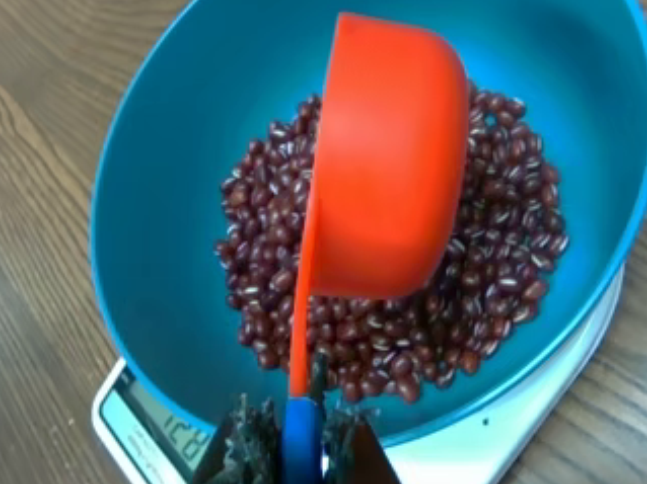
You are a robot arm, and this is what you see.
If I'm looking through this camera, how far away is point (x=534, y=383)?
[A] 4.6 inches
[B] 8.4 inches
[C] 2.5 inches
B
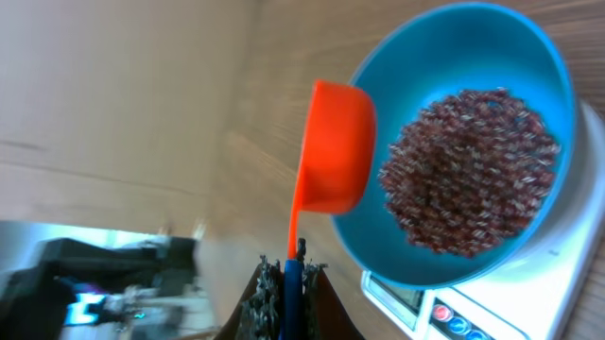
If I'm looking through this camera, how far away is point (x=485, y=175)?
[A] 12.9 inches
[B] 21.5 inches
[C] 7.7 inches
C
